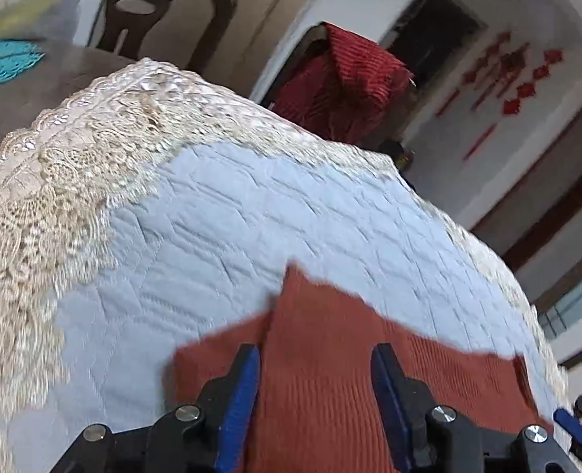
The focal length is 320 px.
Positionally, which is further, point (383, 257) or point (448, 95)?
point (448, 95)

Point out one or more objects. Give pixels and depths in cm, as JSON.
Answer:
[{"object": "dark chair", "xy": [160, 10], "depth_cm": 47.9}, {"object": "draped red cloth", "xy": [344, 84], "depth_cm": 81.9}, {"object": "rust-red knit garment", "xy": [360, 410], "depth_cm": 16.0}, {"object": "quilted blue tablecloth", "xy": [234, 242], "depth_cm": 23.0}]

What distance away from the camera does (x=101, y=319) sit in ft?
0.463

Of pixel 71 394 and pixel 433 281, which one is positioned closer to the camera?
pixel 71 394

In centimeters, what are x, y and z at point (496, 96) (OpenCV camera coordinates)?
(171.9, -125.2, 219.0)

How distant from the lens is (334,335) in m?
0.196

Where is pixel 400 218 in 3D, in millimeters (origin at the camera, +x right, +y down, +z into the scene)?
(142, -25, 407)

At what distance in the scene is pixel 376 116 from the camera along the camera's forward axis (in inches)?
34.85

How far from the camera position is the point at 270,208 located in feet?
0.920

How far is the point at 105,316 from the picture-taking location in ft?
0.471

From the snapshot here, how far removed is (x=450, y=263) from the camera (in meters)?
0.398

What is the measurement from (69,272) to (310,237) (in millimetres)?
193

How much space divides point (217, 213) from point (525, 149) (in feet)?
7.853

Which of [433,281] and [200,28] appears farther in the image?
[200,28]

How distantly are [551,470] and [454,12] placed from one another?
3.655m

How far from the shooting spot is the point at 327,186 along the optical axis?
360mm

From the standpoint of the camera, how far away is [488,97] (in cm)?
227.6

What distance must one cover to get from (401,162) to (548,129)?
155.6cm
